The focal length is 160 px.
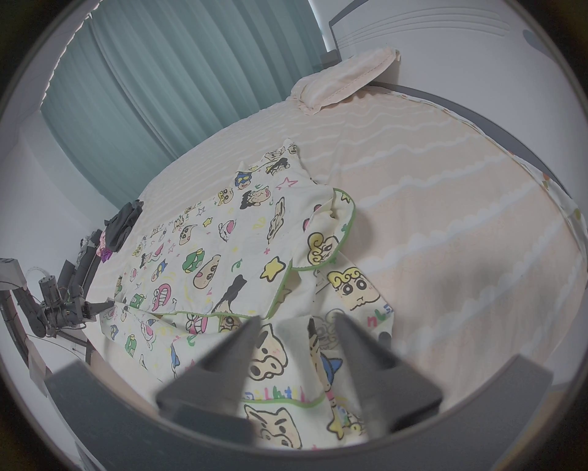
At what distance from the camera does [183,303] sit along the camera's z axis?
17.4 centimetres

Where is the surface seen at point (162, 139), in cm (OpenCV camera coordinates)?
(-131.4, -96.0, 114.5)

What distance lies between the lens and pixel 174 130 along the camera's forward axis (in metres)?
1.128

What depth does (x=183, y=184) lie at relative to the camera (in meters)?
0.522

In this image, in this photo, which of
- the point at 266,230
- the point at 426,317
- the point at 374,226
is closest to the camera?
the point at 426,317

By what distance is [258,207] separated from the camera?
23.3 cm

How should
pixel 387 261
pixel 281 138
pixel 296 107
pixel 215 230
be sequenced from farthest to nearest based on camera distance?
pixel 296 107 > pixel 281 138 > pixel 215 230 > pixel 387 261

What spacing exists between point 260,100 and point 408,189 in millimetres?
1515

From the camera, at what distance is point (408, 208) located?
15.2 centimetres

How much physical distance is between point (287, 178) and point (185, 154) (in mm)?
1350

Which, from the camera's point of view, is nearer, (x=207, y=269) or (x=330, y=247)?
(x=330, y=247)

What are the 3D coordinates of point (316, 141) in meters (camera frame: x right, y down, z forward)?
(0.052, -0.208, 0.315)

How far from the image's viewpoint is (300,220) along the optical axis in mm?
141

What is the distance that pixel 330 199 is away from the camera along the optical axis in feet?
0.494

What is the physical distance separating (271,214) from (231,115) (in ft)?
4.961

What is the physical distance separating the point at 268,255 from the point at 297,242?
0.106 ft

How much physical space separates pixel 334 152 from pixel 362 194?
12.3 centimetres

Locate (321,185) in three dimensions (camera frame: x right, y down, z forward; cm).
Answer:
(2.9, -5.1, 15.8)

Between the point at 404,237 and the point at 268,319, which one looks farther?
the point at 404,237

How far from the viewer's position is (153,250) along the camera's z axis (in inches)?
12.54

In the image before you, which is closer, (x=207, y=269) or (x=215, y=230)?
(x=207, y=269)

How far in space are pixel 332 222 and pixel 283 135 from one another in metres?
0.379

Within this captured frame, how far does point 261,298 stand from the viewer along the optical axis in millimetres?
120
